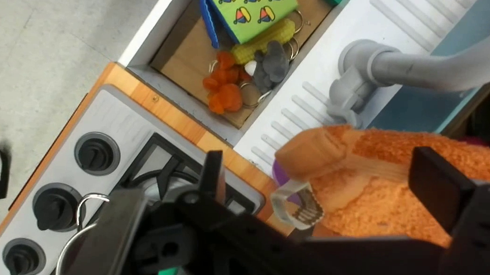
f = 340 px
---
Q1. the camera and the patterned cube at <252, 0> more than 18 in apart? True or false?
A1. False.

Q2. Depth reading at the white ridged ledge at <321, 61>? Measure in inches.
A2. 13.6 in.

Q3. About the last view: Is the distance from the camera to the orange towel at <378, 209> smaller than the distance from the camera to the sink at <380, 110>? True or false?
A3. True.

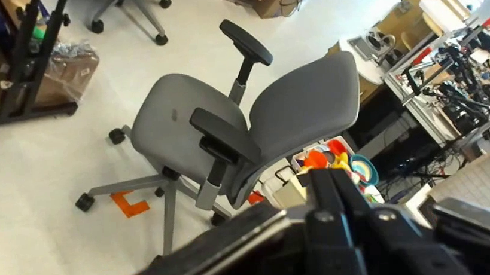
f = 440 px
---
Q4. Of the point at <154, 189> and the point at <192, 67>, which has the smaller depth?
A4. The point at <154, 189>.

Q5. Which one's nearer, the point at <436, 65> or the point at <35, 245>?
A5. The point at <35, 245>.

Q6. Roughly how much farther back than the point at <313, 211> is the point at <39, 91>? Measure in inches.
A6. 65.5 in.

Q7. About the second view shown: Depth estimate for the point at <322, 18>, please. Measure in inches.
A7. 167.0 in.

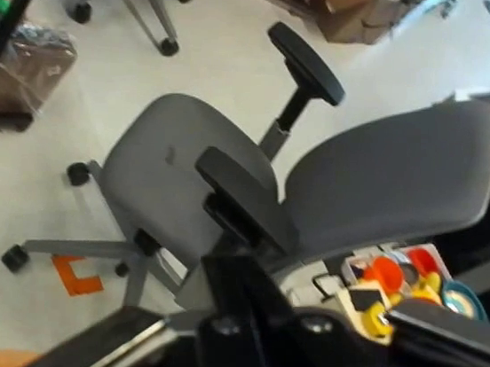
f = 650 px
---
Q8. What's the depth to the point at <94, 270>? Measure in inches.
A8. 74.0 in.

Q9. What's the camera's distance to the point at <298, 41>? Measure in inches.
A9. 65.8 in.

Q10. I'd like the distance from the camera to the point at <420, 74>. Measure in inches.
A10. 158.1 in.

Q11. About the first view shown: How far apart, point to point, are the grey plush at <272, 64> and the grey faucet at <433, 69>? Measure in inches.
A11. 9.0 in.

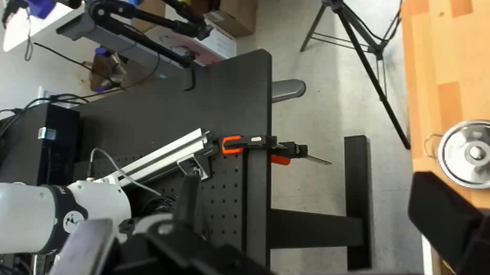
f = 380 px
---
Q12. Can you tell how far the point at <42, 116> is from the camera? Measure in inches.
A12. 38.7 in.

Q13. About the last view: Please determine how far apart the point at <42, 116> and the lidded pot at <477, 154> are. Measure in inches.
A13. 37.5 in.

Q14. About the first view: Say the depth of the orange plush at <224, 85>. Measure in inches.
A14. 16.2 in.

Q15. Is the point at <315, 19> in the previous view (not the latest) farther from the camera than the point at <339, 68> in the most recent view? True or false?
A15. True.

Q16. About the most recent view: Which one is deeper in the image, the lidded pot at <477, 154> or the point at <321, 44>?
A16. The point at <321, 44>.

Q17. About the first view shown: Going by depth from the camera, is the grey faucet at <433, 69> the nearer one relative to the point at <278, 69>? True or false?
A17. True.

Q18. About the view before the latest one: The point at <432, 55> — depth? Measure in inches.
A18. 168.0 in.

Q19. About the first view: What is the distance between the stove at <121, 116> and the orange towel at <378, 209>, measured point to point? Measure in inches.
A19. 10.5 in.

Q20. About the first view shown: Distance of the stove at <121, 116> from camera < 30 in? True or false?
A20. True.

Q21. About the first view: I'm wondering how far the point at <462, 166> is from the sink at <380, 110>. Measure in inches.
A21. 4.9 in.

